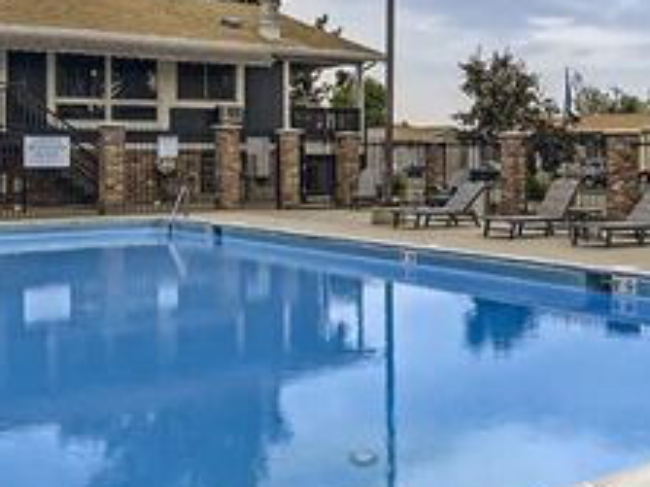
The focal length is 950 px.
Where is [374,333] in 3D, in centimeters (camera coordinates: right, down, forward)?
(53, 91, 998)

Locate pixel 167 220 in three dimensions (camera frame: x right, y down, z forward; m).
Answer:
(-3.09, -0.51, 18.98)

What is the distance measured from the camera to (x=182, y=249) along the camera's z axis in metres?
17.2

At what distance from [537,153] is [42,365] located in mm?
22705

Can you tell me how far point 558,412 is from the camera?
7.04 m

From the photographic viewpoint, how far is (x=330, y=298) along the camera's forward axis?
12100 millimetres

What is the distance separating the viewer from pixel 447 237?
15.7 meters

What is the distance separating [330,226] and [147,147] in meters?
6.22

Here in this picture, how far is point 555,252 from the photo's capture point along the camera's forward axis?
13.5 meters

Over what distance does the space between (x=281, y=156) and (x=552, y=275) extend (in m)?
11.5

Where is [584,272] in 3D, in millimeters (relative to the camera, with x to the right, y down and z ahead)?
(3178, 330, 11578)

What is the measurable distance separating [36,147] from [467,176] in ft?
35.6

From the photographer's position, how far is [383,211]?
716 inches

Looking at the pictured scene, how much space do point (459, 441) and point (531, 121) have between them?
2377 centimetres

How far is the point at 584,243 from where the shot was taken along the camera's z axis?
14.8 metres

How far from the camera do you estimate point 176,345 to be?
30.9 feet

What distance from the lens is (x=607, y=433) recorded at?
652 centimetres
